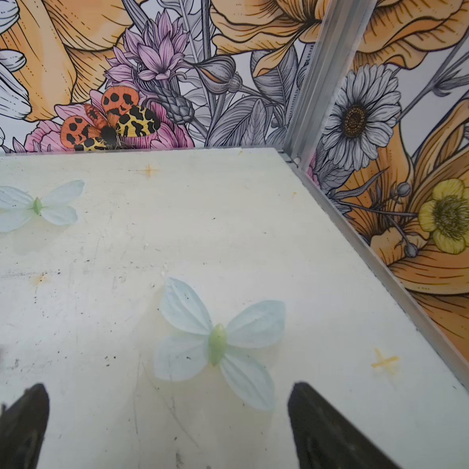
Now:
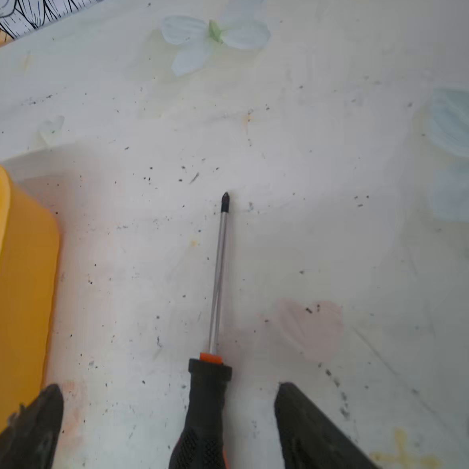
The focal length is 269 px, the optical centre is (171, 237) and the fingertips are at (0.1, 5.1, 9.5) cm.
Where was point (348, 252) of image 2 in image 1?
[89, 413]
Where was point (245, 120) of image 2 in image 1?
[37, 280]
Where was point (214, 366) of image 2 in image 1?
out of view
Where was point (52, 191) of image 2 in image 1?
out of view
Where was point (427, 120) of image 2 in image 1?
[161, 299]
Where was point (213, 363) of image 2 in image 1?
out of view
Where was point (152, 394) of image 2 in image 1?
out of view
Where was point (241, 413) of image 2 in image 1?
out of view
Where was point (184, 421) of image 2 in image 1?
out of view
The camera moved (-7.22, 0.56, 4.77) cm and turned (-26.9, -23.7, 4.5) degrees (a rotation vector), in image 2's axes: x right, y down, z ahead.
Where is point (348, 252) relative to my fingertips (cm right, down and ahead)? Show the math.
Same point in image 1: (89, 413)
Lens distortion: small
Without the rotation = (89, 413) rotated by (26.9, 23.7, -4.5) degrees = (215, 264)
Parallax in x = 215 − 348 = -133 px
Pixels from centre = 215 − 171 = 44 px
Depth = (focal length × move right − pixels from centre × move ahead) ÷ parallax = (269 × (-7.22) − 44 × 4.77) ÷ (-133) = (-1942.18 − 209.88) ÷ (-133) = -2152.06 ÷ (-133) = 16.2 cm
Right of the camera = (x − centre x) × depth ÷ focal length = (348 − 171) × 16.2 ÷ 269 = 10.7 cm
Down from the camera = (y − centre y) × depth ÷ focal length = (252 − 237) × 16.2 ÷ 269 = 0.9 cm
Offset = (right, down, depth) − fingertips = (10.7, 0.9, 16.2) − (0.1, 5.1, 9.5) = (10.6, -4.2, 6.7) cm
Between the fingers? no
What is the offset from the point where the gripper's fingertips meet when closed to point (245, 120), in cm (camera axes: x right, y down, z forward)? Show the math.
Same point in image 1: (37, 280)
Lens distortion: small
Without the rotation = (37, 280) rotated by (26.9, 23.7, -4.5) degrees = (156, 157)
Parallax in x = 156 − 245 = -89 px
Pixels from centre = 156 − 171 = -15 px
Depth = (focal length × move right − pixels from centre × move ahead) ÷ parallax = (269 × (-7.22) − (-15) × 4.77) ÷ (-89) = (-1942.18 − (-71.55)) ÷ (-89) = -1870.63 ÷ (-89) = 21.0 cm
Right of the camera ≈ 5.8 cm
Down from the camera ≈ -8.5 cm
Offset = (right, down, depth) − fingertips = (5.8, -8.5, 21.0) − (0.1, 5.1, 9.5) = (5.7, -13.6, 11.5) cm
Between the fingers? no
